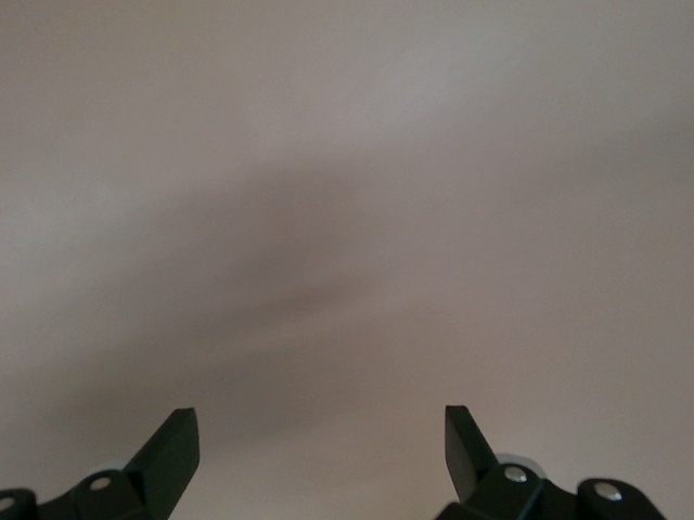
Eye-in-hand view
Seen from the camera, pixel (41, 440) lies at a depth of 0.49 meters.
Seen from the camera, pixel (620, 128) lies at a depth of 0.39 meters.
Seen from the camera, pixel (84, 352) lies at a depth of 0.46 meters.
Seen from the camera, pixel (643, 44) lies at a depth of 0.37 meters.
